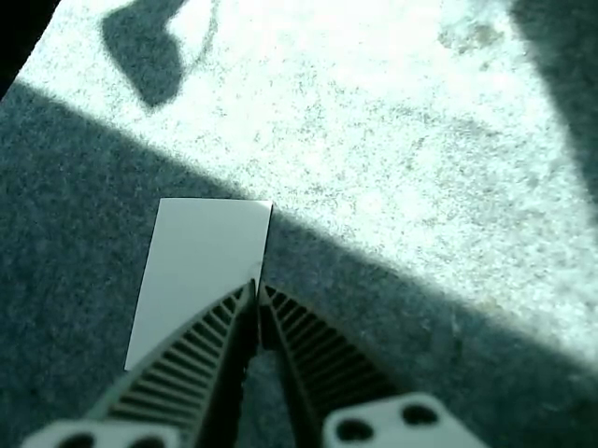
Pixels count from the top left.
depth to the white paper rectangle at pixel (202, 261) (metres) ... 0.21
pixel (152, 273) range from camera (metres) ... 0.22
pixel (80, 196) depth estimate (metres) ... 0.25
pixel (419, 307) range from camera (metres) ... 0.17
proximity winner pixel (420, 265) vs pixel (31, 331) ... pixel (420, 265)
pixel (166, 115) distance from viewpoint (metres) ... 0.24
